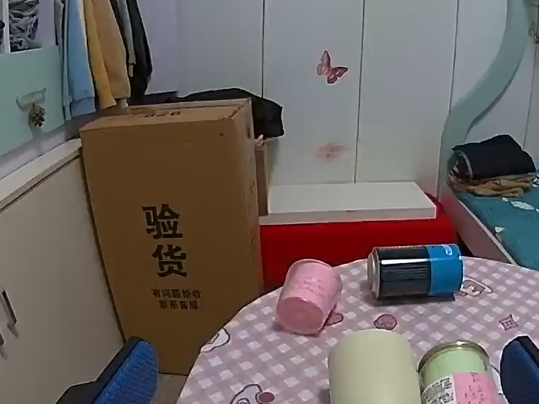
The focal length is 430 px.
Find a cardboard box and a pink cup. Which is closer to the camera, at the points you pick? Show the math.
Cardboard box: at (169, 173), depth ≈ 105.3 cm
Pink cup: at (310, 290), depth ≈ 47.0 cm
Compare the depths: 47.0 < 105.3
Closer: pink cup
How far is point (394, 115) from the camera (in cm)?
178.9
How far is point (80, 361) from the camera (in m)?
0.98
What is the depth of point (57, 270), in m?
0.91
